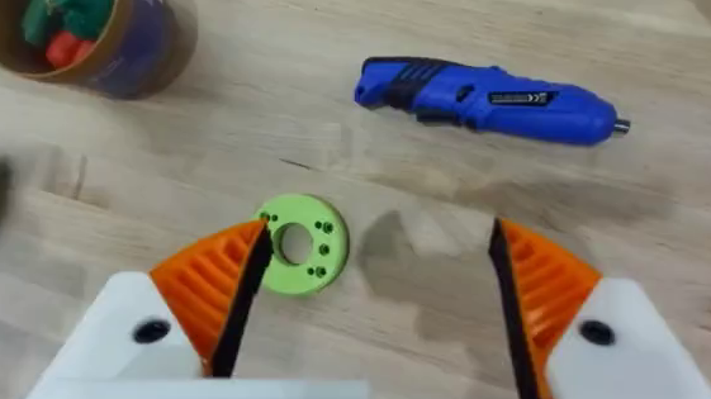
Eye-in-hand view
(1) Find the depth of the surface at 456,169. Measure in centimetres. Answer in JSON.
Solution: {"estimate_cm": 40.0}
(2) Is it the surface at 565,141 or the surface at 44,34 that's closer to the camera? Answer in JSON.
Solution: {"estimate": "surface at 565,141"}
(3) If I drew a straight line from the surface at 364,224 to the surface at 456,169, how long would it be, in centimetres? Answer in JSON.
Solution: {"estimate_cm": 9.5}
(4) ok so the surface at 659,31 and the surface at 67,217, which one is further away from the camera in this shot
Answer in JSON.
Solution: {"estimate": "surface at 67,217"}
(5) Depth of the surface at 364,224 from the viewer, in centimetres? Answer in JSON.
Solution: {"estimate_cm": 41.3}
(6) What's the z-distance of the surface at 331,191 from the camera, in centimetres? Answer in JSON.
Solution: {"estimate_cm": 42.1}
